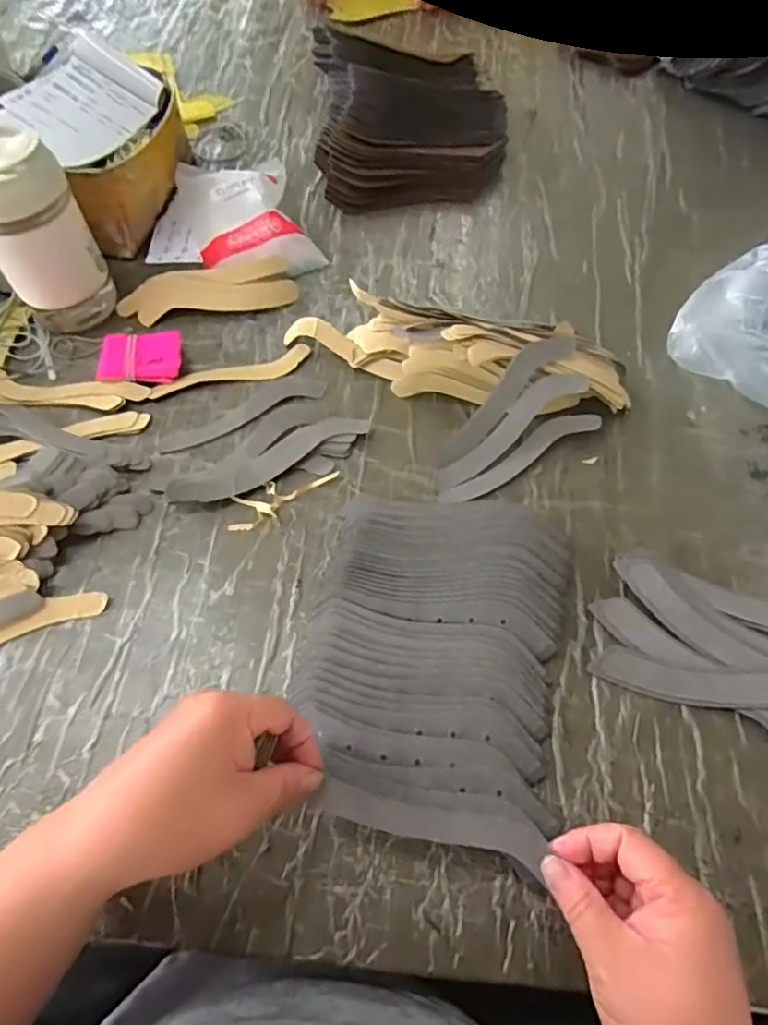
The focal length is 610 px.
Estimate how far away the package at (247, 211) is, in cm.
63.0
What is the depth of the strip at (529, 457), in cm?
49.4
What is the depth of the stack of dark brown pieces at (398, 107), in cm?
69.2
